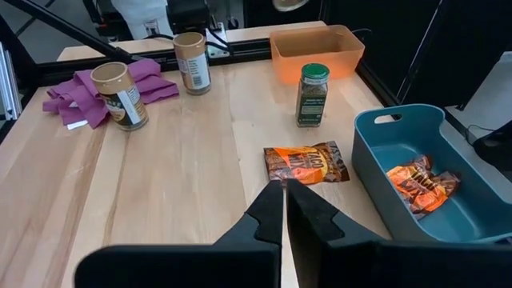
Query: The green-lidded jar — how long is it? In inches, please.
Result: About 4.4 inches
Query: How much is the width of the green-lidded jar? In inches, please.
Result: About 1.7 inches
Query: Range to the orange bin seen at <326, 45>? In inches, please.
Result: About 25.5 inches
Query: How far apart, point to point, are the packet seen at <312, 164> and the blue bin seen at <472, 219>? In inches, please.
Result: About 8.7 inches
